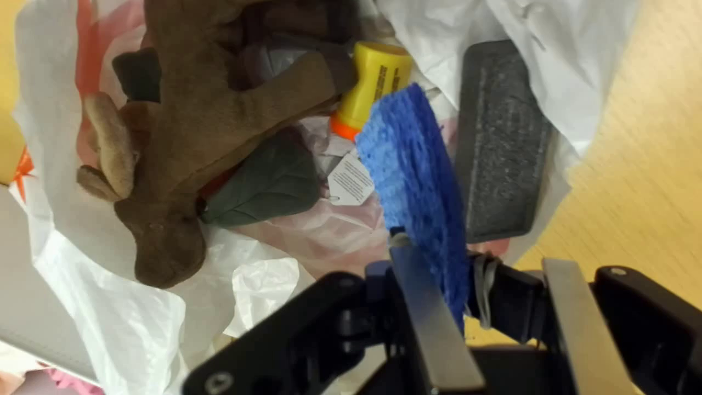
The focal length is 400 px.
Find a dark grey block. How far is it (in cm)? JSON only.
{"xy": [505, 129], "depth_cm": 23.7}
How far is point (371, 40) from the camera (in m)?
0.258
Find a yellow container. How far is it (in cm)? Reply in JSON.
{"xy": [384, 61], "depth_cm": 23.9}
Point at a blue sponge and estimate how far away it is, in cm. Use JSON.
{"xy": [403, 154], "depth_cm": 14.5}
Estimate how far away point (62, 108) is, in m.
0.212
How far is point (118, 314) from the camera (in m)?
0.215
